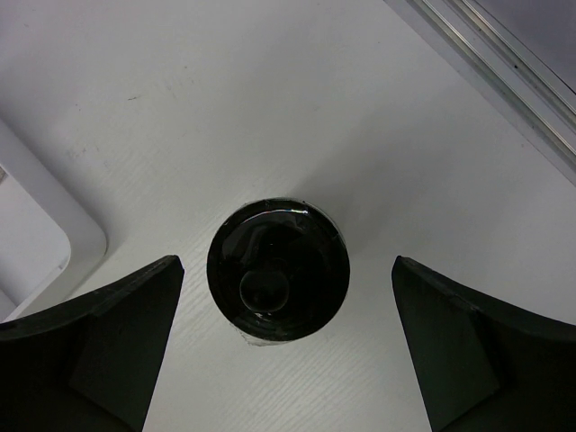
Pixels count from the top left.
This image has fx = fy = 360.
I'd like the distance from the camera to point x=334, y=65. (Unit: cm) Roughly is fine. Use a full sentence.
Measured from the camera, point x=334, y=65 is 25 centimeters away.
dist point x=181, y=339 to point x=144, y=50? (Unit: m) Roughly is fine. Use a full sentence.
The segment joining point x=181, y=339 and point x=144, y=50 has a length of 0.22 meters.
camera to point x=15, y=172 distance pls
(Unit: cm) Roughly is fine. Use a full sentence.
Measured from the camera, point x=15, y=172 is 23 centimeters away.
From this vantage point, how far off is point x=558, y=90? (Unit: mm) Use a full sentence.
From where the picture was taken, point x=558, y=90 is about 258 millimeters away.
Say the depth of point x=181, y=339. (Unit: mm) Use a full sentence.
Point x=181, y=339 has a depth from the camera of 266 millimeters.
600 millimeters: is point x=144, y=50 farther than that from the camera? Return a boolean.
false
